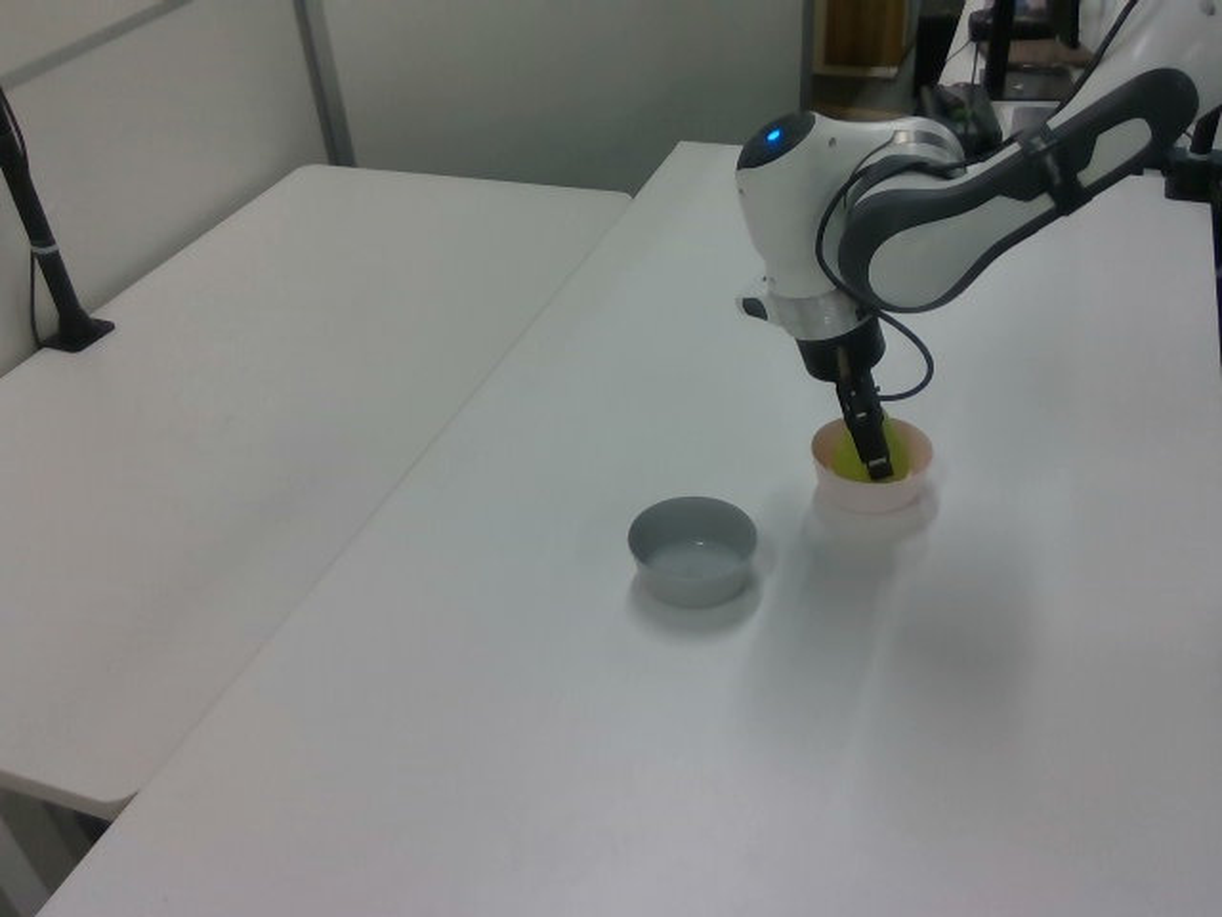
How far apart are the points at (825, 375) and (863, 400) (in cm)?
4.3
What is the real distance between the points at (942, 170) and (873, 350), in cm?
19.6
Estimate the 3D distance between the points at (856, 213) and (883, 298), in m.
0.07
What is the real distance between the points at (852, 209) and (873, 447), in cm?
26.0
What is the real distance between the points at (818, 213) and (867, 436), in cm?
21.8
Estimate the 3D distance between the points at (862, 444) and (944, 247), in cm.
25.2
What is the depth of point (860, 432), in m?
1.03
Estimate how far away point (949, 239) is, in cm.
82.6
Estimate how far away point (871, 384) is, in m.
1.06
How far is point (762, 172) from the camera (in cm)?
90.6
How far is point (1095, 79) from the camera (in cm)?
79.1
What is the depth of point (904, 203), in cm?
82.9
